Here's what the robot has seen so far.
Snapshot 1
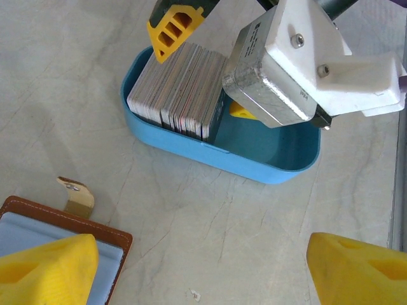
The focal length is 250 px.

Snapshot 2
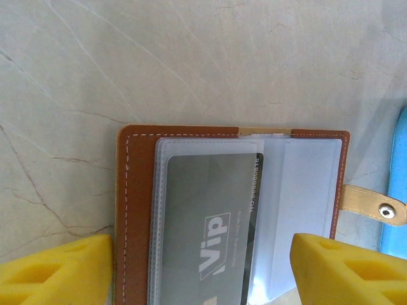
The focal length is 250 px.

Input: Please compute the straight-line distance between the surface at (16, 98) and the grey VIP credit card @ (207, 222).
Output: 82 mm
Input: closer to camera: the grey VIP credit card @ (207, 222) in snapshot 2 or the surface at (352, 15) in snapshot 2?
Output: the grey VIP credit card @ (207, 222) in snapshot 2
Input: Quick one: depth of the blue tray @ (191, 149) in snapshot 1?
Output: 222 mm
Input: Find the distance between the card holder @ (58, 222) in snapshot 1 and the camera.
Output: 195 mm
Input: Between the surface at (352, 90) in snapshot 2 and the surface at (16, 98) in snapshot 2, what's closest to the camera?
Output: the surface at (16, 98) in snapshot 2
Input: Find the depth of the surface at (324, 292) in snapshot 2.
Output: 70 mm
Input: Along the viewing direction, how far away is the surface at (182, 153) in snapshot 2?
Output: 98 mm
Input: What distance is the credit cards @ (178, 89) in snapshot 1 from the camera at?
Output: 209 mm
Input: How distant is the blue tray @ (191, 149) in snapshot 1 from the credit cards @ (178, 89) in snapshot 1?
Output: 53 mm
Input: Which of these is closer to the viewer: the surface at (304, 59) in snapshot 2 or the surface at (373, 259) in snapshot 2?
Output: the surface at (373, 259) in snapshot 2
